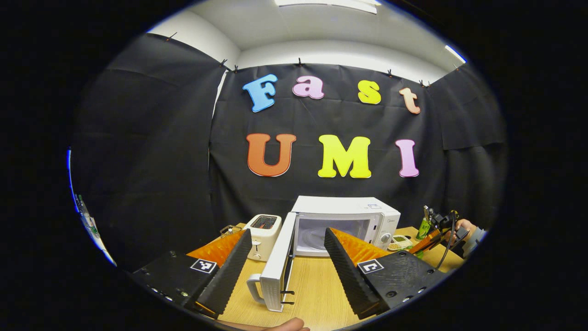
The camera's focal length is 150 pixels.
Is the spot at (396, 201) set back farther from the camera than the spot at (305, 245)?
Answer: yes
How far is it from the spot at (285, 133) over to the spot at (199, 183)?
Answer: Approximately 68.5 centimetres.
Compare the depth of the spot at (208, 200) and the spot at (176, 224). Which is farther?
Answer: The spot at (208, 200) is further.
